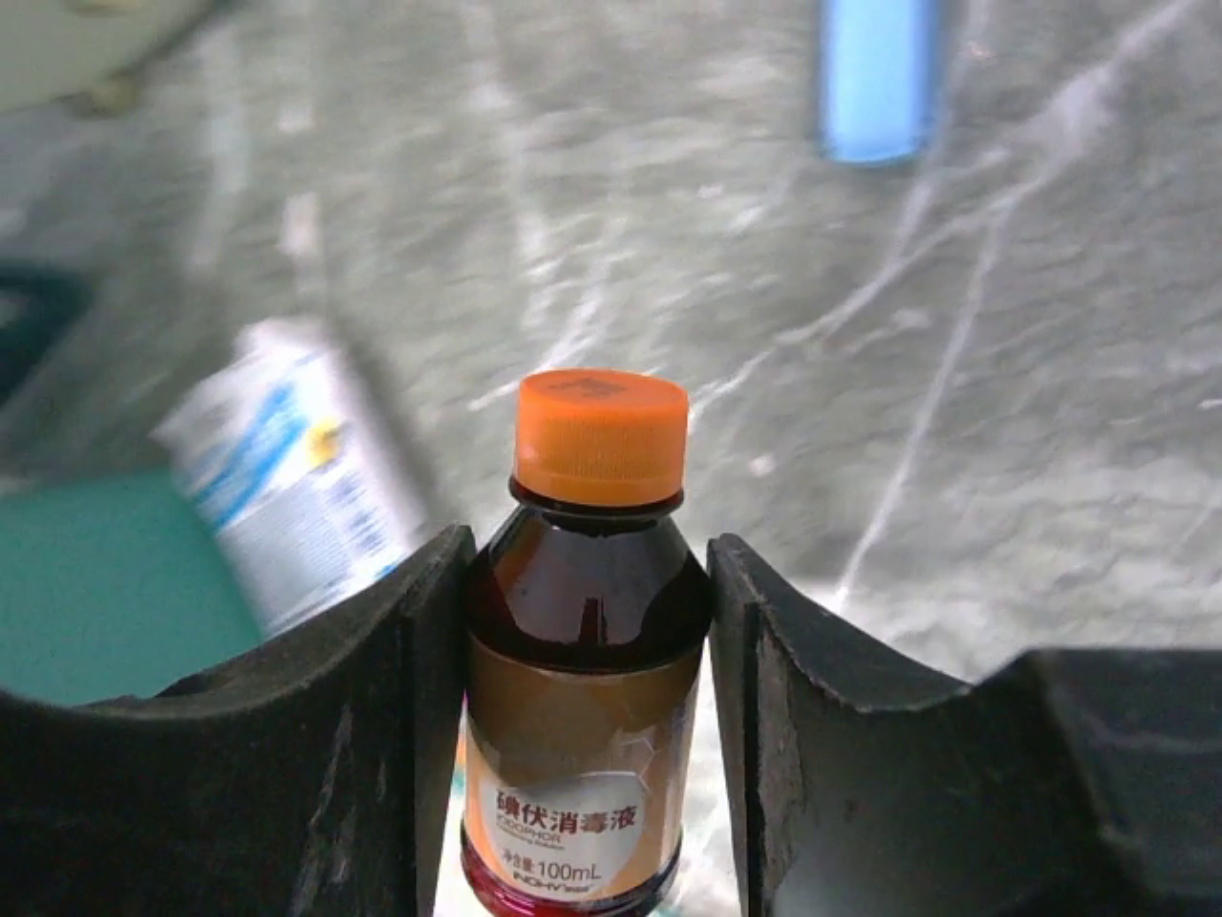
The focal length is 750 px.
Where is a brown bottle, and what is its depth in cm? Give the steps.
Position in the image: (579, 669)
Edges: (469, 641), (700, 645)
Size in the image = √((700 − 469)² + (645 − 641)²) = 231 px
True size ≈ 3.9 cm
Depth = focal length × true size ÷ size in the image = 750 × 3.9 ÷ 231 = 12.7 cm
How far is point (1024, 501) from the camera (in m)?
0.183
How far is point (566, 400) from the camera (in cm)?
11.7
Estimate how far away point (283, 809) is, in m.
0.061
